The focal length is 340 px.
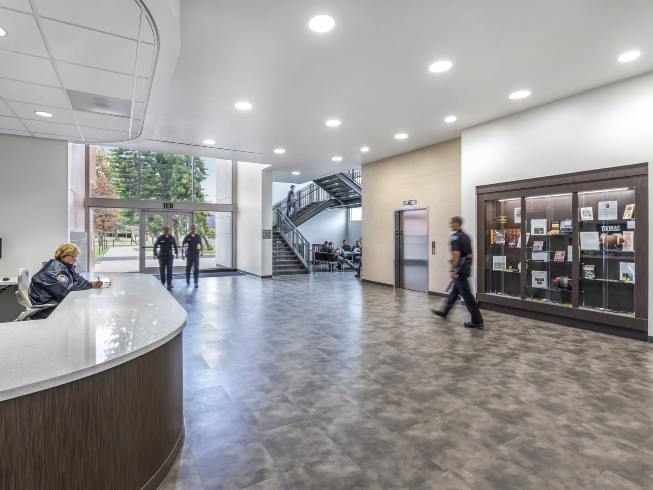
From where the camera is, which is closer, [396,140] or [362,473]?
[362,473]

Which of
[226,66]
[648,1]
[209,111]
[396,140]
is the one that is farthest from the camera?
[396,140]

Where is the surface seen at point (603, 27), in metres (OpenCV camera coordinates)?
(3.03, -2.38, 3.76)

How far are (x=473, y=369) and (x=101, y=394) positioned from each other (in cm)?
352

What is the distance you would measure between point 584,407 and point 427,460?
1.70 meters

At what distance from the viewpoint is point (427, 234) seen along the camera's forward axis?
8594 mm

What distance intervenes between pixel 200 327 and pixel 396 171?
21.8 feet

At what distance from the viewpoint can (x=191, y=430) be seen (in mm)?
2627

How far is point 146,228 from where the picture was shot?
12344 mm

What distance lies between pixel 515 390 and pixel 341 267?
37.9 feet

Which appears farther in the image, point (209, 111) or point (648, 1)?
point (209, 111)

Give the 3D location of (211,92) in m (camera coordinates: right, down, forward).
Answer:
(-1.82, -2.42, 5.45)

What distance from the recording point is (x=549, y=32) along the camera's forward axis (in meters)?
3.85

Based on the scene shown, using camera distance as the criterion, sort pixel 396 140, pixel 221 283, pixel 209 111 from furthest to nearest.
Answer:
pixel 221 283
pixel 396 140
pixel 209 111

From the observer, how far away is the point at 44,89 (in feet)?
14.5

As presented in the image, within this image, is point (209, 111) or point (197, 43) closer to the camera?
point (197, 43)

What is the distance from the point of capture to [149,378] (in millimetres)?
1952

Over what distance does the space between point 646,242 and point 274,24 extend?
18.3ft

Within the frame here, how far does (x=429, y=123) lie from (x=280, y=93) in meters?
3.10

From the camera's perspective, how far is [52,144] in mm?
7168

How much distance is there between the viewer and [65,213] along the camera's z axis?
24.1 ft

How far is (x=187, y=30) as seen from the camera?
12.5 feet

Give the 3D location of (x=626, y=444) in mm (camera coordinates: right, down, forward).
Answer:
(2132, 1417, 2441)
